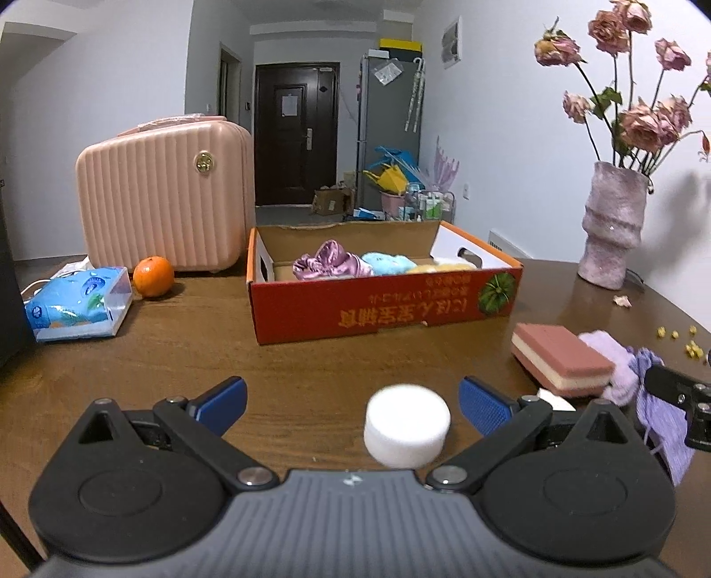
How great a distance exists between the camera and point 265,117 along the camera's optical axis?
4043 mm

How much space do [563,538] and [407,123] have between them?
3.116 m

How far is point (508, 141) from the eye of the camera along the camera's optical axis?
4.182ft

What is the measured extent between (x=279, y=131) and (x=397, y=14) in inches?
90.29

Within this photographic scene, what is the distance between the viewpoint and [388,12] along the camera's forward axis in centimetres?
260.1

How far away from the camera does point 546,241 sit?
1066 millimetres

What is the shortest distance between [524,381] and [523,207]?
3.804 feet

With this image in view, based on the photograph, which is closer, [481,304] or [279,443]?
[279,443]

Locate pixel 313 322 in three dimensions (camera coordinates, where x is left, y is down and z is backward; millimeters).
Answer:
(41, 25, -335)

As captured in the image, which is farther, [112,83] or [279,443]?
[112,83]

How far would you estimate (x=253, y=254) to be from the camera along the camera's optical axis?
0.380 metres

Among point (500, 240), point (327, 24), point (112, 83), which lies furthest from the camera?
point (327, 24)

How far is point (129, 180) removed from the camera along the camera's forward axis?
397 mm

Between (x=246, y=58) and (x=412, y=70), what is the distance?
7.807 feet

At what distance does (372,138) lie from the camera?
2718 millimetres

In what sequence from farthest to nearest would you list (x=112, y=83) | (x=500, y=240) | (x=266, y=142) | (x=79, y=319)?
(x=266, y=142) > (x=112, y=83) > (x=500, y=240) > (x=79, y=319)

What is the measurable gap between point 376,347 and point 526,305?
0.252m

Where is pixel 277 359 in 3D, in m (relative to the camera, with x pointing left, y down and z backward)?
(0.075, 0.060, -0.314)

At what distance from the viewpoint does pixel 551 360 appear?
0.822 ft

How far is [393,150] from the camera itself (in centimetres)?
252.0

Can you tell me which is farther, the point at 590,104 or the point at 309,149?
the point at 309,149

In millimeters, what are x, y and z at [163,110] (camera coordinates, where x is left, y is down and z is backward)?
(1533, -1498, -2038)

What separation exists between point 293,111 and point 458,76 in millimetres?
3007
